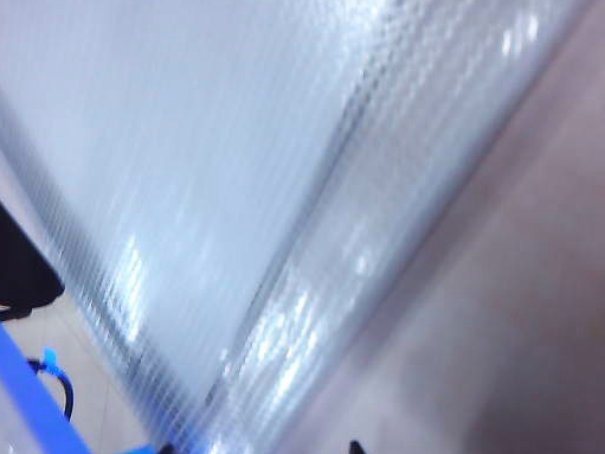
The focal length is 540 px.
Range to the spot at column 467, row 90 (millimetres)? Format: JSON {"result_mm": 88}
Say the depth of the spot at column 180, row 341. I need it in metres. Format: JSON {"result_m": 0.16}
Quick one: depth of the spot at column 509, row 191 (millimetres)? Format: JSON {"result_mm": 85}
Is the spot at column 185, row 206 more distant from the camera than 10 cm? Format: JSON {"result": true}
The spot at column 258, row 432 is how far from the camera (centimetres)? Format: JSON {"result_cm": 14}
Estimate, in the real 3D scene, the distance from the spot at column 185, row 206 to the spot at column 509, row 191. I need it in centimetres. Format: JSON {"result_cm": 9}
